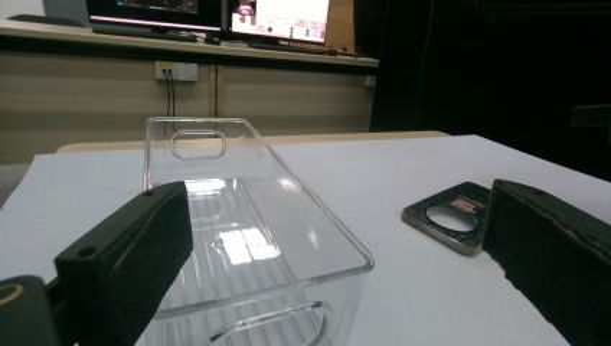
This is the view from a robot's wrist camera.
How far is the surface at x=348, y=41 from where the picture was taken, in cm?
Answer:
228.1 cm
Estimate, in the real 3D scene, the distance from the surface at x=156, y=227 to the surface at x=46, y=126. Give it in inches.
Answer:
59.8 in
